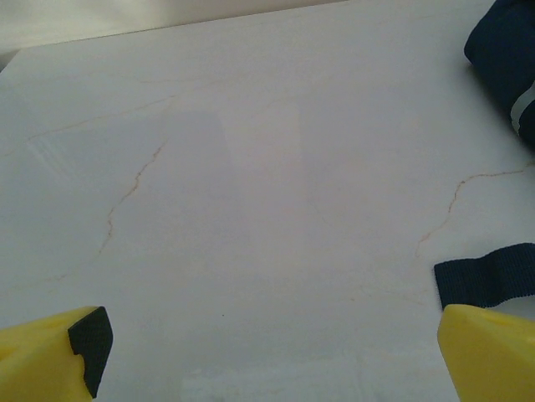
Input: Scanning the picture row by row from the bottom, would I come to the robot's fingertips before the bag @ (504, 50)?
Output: yes
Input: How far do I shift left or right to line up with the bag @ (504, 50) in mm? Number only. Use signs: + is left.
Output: -157
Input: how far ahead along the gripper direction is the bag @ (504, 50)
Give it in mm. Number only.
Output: 175
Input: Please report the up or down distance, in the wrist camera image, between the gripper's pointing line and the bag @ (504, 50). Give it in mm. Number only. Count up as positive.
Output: 68
